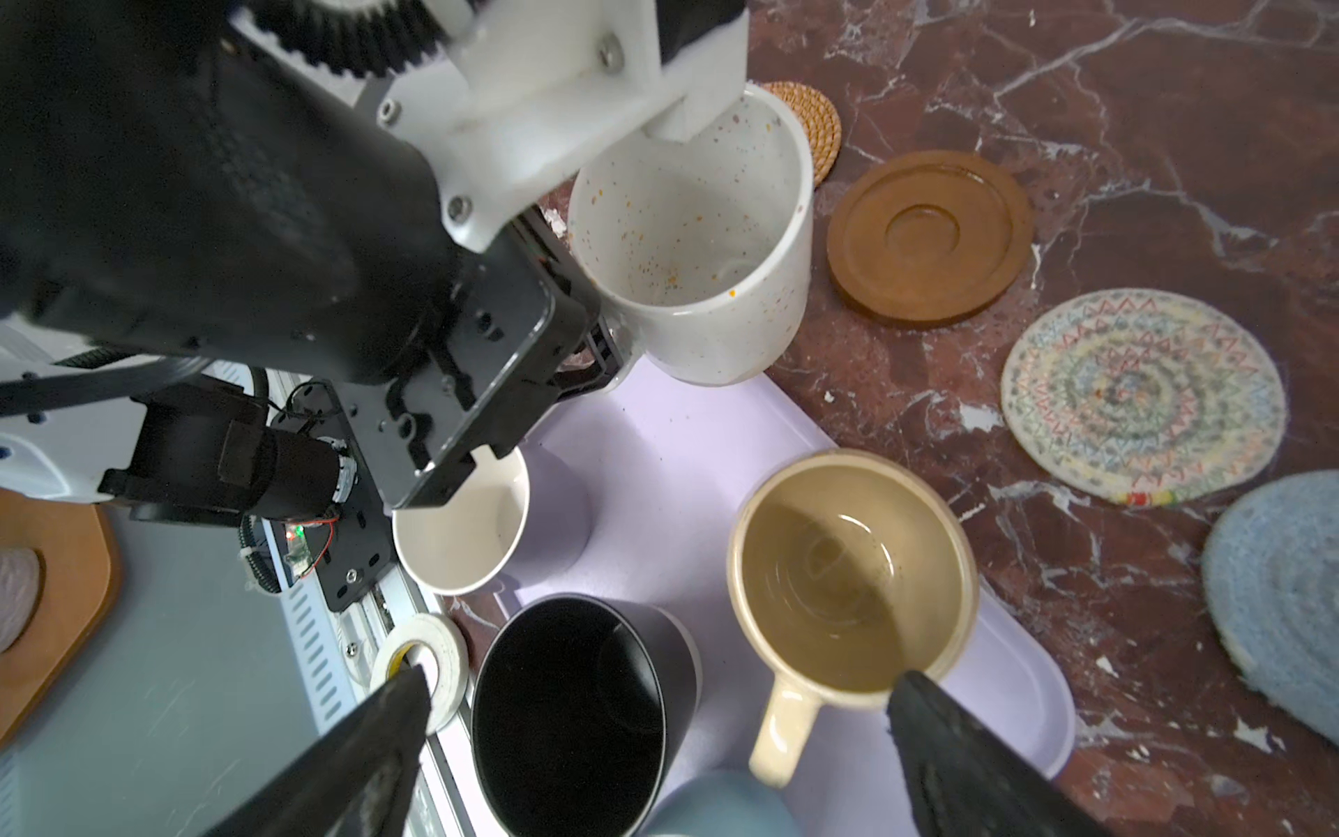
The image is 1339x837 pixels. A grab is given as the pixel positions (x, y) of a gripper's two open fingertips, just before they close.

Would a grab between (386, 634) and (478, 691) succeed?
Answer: Yes

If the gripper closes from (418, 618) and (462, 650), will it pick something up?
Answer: No

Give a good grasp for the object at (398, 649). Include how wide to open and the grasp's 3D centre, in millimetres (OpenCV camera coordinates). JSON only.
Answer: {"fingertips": [[427, 669], [453, 599]], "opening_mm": 46, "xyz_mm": [-150, 139, 331]}

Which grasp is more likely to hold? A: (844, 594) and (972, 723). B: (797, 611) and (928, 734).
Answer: A

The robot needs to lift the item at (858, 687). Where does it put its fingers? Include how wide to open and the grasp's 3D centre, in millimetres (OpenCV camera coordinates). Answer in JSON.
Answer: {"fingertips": [[726, 523], [854, 721]], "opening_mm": 90, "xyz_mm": [59, 79, 210]}

